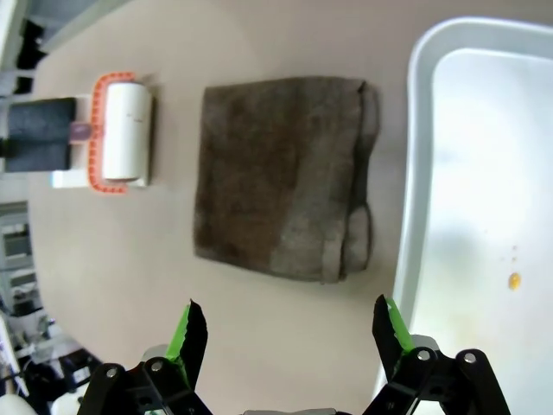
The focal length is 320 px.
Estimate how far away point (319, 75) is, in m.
0.243
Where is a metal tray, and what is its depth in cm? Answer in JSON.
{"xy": [477, 233], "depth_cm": 19.8}
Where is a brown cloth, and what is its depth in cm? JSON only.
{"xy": [287, 144], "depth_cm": 25.3}
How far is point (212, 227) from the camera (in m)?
0.295
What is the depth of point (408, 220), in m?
0.198
